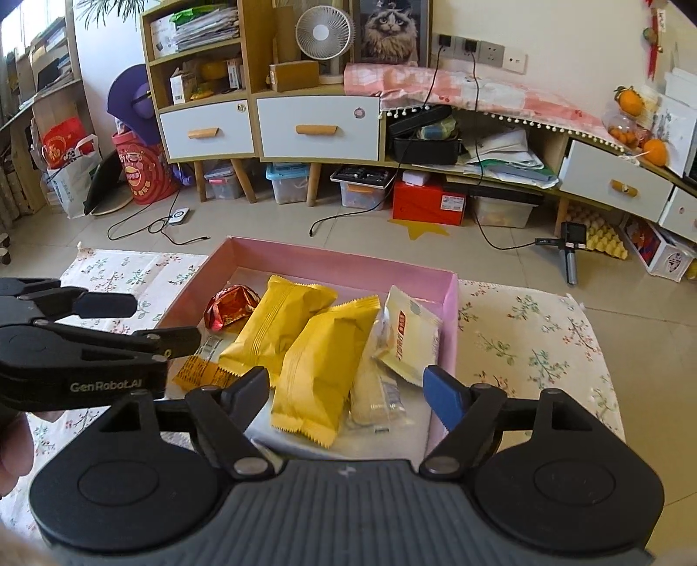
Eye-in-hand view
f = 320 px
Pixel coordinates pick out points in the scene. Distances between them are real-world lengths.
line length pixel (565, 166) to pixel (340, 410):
94.5cm
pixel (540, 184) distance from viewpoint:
78.1cm
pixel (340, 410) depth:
20.6cm
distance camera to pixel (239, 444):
6.3cm
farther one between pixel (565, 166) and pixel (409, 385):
Pixel (565, 166)
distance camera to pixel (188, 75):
81.5cm
